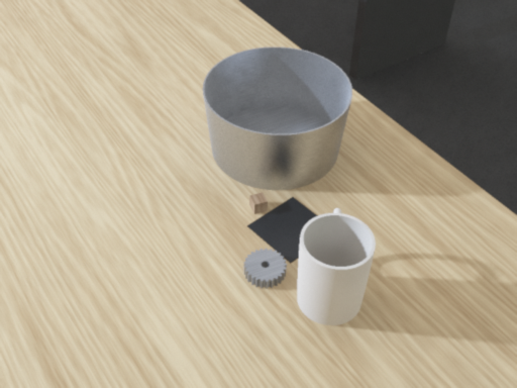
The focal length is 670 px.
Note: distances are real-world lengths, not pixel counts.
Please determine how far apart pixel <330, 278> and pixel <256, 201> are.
about 233 mm
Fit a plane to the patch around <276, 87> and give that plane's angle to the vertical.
about 5 deg
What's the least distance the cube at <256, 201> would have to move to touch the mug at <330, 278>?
about 118 mm
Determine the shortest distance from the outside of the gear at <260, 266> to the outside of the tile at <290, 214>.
about 8 mm
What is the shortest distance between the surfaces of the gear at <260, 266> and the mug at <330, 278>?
about 23 mm
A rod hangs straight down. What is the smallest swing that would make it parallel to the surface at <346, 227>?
about 0 deg
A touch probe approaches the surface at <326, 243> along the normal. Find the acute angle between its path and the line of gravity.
about 89 deg
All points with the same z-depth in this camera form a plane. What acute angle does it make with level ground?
about 46 deg
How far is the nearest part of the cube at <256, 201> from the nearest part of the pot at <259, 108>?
about 25 mm
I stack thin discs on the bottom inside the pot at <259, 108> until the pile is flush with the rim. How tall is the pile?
about 111 mm
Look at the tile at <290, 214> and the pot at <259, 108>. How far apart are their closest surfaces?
about 18 mm
